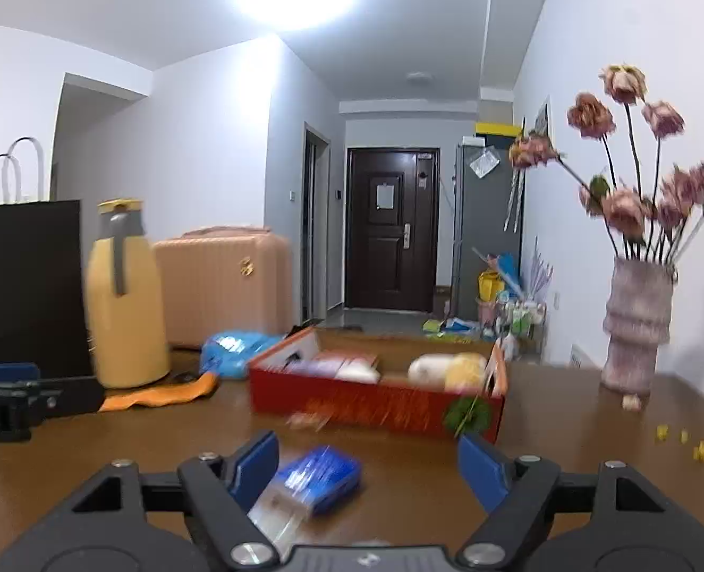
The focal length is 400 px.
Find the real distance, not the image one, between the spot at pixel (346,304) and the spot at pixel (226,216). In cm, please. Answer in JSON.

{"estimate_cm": 252.7}

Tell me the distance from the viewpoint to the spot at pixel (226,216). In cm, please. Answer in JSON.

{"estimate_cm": 304.8}

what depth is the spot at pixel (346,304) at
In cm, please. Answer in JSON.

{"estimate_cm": 525.1}

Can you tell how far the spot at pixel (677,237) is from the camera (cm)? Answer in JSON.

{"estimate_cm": 49.1}

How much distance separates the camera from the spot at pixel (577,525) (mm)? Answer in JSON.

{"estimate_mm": 245}

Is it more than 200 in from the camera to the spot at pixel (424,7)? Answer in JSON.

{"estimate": false}

